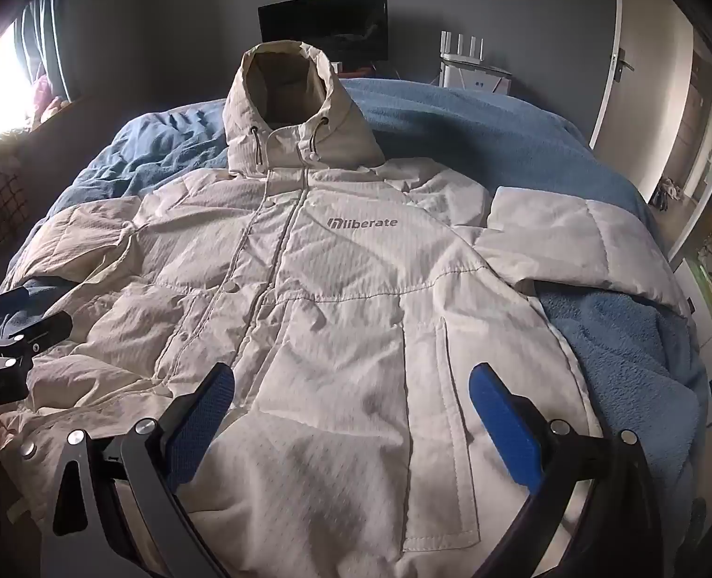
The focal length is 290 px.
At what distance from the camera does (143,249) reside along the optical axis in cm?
32.1

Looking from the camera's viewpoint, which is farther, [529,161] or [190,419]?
[529,161]

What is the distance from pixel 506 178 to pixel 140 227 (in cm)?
58.0

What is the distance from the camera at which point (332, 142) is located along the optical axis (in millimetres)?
368

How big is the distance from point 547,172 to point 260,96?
513mm

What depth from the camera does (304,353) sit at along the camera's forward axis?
0.22 metres

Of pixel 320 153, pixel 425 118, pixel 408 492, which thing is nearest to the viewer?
pixel 408 492

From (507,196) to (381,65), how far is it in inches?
59.62

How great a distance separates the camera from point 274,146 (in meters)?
0.39

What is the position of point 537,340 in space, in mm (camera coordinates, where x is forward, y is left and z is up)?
(160, -119, -34)

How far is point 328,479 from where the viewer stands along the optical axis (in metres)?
0.12

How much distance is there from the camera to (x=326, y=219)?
1.115ft

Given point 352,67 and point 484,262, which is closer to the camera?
point 484,262

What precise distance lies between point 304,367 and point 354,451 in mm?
87

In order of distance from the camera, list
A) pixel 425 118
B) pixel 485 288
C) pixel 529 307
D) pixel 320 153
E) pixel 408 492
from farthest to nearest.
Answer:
pixel 425 118 > pixel 320 153 > pixel 485 288 > pixel 529 307 > pixel 408 492

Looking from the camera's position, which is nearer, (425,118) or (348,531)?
(348,531)

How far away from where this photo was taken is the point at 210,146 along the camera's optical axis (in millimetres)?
520

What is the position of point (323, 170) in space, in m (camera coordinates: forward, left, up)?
(0.390, 0.046, 0.170)

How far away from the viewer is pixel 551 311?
8.29 inches

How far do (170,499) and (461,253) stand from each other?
27.1 centimetres

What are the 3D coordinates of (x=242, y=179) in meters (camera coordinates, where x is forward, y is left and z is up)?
(0.422, 0.185, 0.180)

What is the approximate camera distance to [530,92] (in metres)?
1.19

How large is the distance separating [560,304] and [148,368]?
1.245 ft
